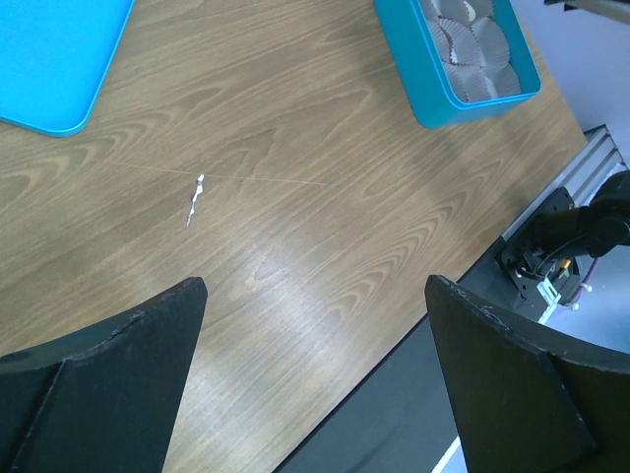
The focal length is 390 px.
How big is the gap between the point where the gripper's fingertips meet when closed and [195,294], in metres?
0.044

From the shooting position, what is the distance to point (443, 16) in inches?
19.52

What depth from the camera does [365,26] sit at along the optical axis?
1.536 ft

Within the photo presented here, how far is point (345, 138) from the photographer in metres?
0.422

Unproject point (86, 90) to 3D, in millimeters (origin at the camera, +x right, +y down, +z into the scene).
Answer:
(-190, -122, 312)

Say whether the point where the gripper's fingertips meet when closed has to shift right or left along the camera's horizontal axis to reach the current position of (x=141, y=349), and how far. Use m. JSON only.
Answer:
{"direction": "left", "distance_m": 0.043}

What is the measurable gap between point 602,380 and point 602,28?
2.505 ft

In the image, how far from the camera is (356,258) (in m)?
0.400

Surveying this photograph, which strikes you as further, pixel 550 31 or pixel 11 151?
pixel 550 31

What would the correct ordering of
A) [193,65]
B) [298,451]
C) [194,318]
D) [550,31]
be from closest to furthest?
[194,318]
[298,451]
[193,65]
[550,31]

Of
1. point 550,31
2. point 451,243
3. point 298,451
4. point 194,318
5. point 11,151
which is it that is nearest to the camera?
point 194,318

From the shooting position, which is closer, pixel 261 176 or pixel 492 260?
pixel 261 176

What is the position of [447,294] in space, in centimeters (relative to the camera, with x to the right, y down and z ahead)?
(4.2, 1.8, 12.6)

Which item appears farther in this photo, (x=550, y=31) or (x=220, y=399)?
(x=550, y=31)

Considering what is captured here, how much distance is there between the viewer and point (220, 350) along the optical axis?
32.3 cm

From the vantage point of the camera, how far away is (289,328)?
0.354 meters

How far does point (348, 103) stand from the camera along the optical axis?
43.3cm

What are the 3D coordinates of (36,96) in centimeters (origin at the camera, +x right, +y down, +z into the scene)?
(-21.8, -11.1, 29.5)

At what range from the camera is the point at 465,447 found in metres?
0.112

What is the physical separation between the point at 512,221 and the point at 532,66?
211mm

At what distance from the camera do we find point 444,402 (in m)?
0.413

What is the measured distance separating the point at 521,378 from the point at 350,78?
0.420 meters

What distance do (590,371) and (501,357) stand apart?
30 mm

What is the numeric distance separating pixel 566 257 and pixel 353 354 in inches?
12.59

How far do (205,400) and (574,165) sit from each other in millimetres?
648

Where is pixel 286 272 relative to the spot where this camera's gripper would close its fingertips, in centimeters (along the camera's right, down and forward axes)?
(-2.8, 1.3, 21.3)

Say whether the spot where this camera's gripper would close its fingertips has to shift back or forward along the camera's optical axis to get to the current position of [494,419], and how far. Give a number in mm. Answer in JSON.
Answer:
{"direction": "back", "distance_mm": 57}
